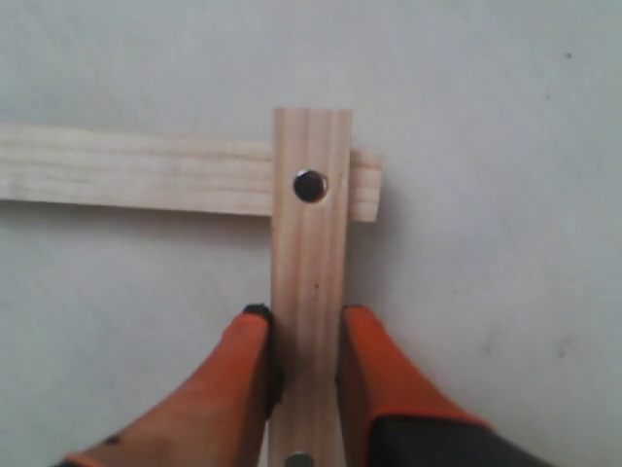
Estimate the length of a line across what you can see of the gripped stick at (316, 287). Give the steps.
Physical size ≈ 1.6 cm
Opposite edges: (272, 287), (343, 288)
Size in pixels = √((343 − 272)² + (288 − 287)²) = 71 px
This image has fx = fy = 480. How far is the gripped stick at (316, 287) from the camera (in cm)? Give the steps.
Depth = focal length × physical size ÷ size in pixels = 480 × 1.6 ÷ 71 = 10.8 cm
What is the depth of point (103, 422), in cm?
14.6
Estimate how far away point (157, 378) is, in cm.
14.5
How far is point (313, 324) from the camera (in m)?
0.11
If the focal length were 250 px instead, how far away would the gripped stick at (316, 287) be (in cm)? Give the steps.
Depth = focal length × physical size ÷ size in pixels = 250 × 1.6 ÷ 71 = 5.6 cm
